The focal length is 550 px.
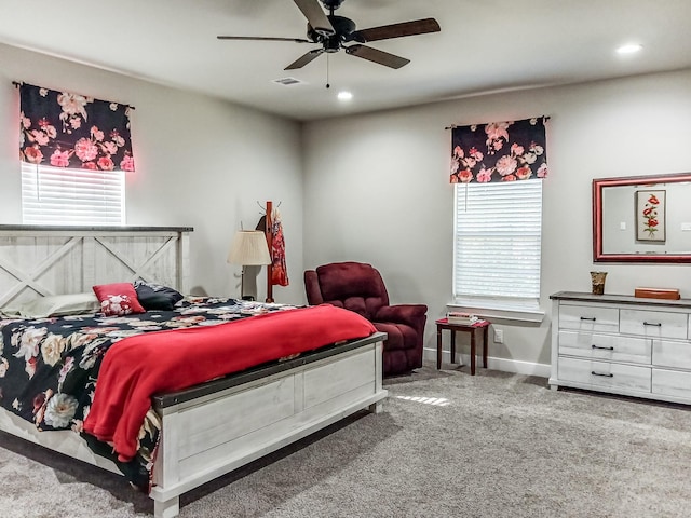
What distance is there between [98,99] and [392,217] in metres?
3.03

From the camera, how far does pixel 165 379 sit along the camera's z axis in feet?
8.16

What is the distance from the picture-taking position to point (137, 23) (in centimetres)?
345

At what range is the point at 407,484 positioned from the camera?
9.24ft

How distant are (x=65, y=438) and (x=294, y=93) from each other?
3.60m

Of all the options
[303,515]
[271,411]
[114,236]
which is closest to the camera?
[303,515]

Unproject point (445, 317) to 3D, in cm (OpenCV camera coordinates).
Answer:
(101, 59, 551)

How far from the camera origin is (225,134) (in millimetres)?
5535

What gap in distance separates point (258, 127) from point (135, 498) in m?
4.17

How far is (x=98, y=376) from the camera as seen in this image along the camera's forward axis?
2.65 m

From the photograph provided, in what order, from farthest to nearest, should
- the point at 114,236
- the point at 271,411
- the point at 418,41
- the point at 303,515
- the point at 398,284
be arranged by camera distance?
the point at 398,284 → the point at 114,236 → the point at 418,41 → the point at 271,411 → the point at 303,515

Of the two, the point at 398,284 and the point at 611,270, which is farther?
the point at 398,284

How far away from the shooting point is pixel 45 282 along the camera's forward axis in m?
4.06

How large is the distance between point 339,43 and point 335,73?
1.49m

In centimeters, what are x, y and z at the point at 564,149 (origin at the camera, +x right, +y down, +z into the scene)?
(197, -99, 491)

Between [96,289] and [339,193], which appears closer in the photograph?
[96,289]

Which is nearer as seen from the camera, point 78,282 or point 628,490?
point 628,490

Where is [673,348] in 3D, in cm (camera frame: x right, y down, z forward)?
(244, 66, 406)

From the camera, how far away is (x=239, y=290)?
5812mm

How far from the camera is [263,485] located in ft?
9.23

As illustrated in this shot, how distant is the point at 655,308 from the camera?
413cm

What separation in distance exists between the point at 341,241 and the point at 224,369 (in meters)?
3.69

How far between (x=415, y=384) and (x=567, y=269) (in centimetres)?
173
